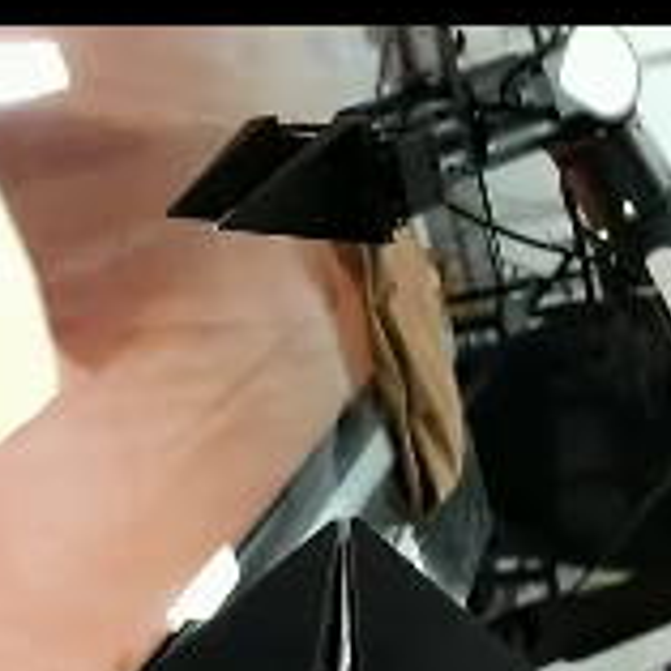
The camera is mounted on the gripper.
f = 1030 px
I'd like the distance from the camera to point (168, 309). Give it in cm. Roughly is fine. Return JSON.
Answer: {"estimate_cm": 67}
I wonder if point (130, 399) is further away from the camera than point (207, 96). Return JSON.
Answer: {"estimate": false}
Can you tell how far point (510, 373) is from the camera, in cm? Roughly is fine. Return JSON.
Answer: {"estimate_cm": 181}
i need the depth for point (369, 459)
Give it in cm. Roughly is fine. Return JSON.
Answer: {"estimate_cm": 94}
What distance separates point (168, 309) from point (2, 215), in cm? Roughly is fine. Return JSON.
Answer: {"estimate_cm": 16}
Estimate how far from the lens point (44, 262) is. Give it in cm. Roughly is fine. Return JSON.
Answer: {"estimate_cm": 56}
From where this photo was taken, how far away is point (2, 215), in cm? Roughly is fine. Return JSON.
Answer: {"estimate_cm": 53}
